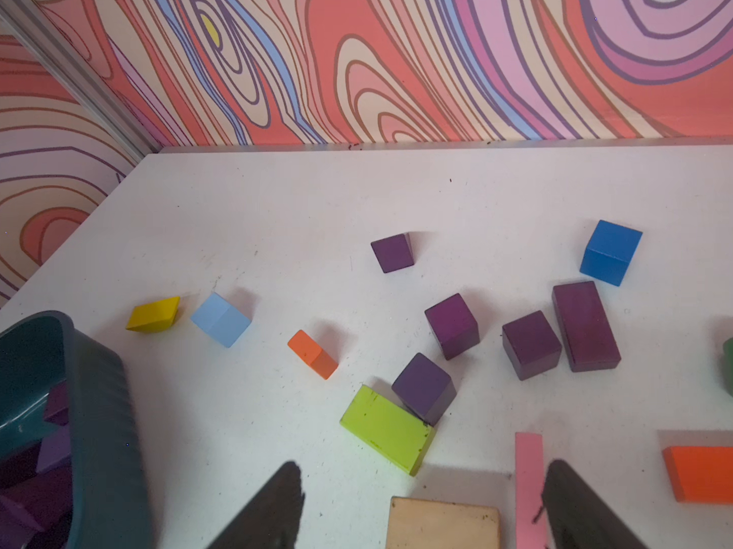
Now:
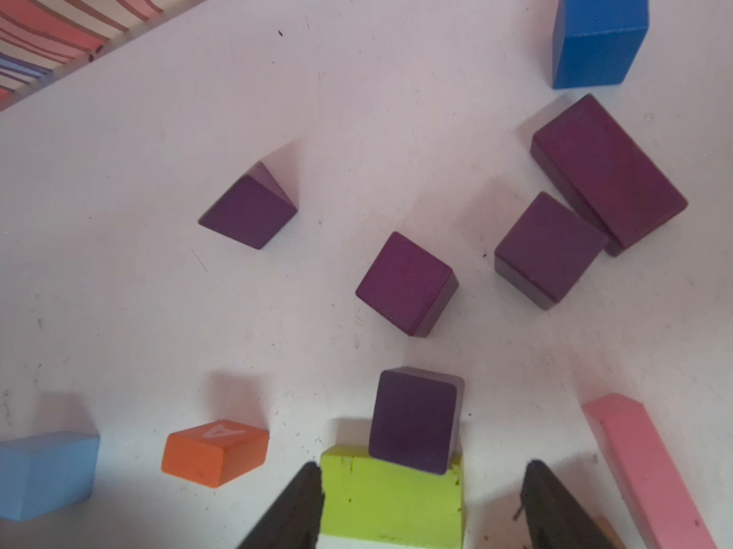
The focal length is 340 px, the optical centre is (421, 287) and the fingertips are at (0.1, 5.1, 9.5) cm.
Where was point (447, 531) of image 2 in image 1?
[407, 457]
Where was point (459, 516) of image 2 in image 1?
[417, 453]
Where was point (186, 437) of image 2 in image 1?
[306, 335]
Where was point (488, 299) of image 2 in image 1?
[492, 358]
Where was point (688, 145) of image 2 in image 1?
[643, 336]
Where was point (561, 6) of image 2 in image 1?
[593, 233]
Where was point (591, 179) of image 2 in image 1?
[572, 321]
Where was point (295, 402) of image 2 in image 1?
[360, 357]
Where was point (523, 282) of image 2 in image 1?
[512, 351]
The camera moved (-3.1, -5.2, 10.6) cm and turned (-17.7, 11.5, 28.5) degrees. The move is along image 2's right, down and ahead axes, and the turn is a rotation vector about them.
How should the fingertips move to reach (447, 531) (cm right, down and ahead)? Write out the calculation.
Match in image 1: (407, 457)
Lens distortion: small
With the camera's turn undone = (407, 457) rotated by (17.7, -11.5, -28.5) degrees = (396, 348)
Disparity in y = 348 − 531 = -183 px
Pixels from centre = 348 − 287 = 61 px
Depth = (focal length × move down − pixels from centre × move ahead) ÷ disparity = (340 × (-5.2) − 61 × 10.6) ÷ (-183) = (-1768 − 646.6) ÷ (-183) = -2414.6 ÷ (-183) = 13.2 cm
Right of the camera ≈ 1.0 cm
Down from the camera ≈ 8.8 cm
From the fingertips = (right, down, depth) − fingertips = (1.0, 8.8, 13.2) − (0.1, 5.1, 9.5) = (0.9, 3.7, 3.7) cm
Between the fingers? no
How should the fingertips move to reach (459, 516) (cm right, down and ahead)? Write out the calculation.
Match in image 1: (417, 453)
Lens distortion: small
With the camera's turn undone = (417, 453) rotated by (17.7, -11.5, -28.5) degrees = (403, 340)
Disparity in y = 340 − 516 = -176 px
Pixels from centre = 340 − 287 = 53 px
Depth = (focal length × move down − pixels from centre × move ahead) ÷ disparity = (340 × (-5.2) − 53 × 10.6) ÷ (-176) = (-1768 − 561.8) ÷ (-176) = -2329.8 ÷ (-176) = 13.2 cm
Right of the camera ≈ 1.5 cm
Down from the camera ≈ 8.3 cm
From the fingertips = (right, down, depth) − fingertips = (1.5, 8.3, 13.2) − (0.1, 5.1, 9.5) = (1.4, 3.2, 3.7) cm
Between the fingers? no
